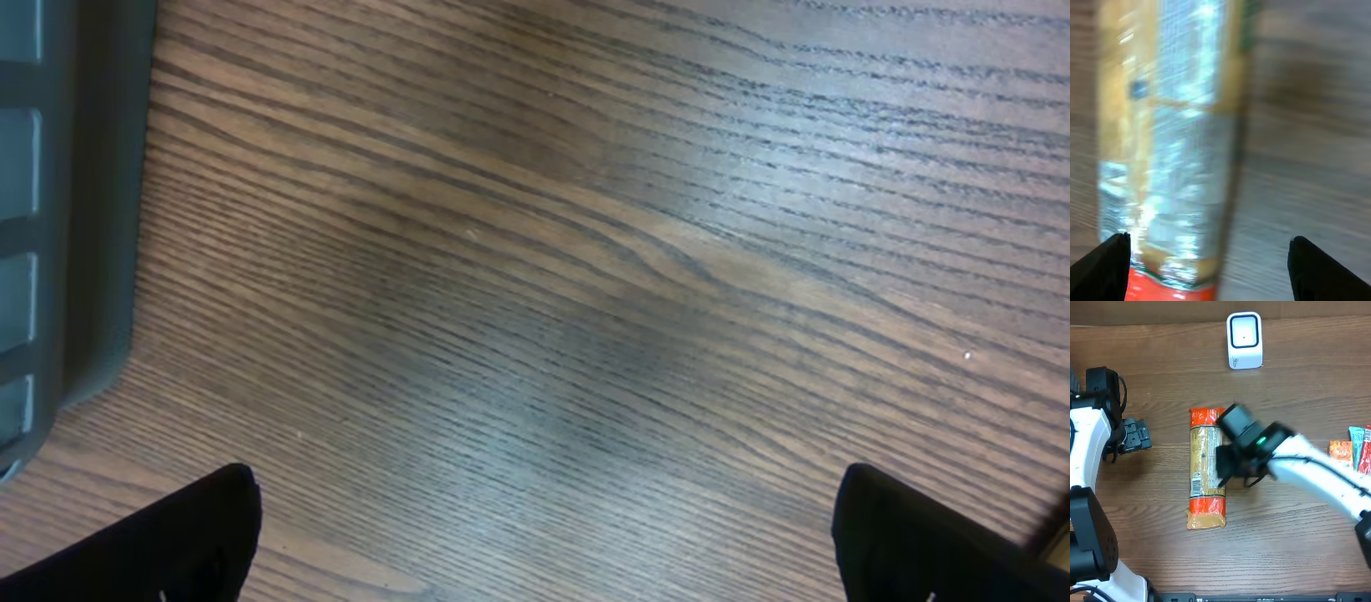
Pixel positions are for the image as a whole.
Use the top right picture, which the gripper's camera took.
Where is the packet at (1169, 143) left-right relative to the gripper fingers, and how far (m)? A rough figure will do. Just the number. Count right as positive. -0.02
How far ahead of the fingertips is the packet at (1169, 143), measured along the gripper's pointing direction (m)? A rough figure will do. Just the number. 0.05
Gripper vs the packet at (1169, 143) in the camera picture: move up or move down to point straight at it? up
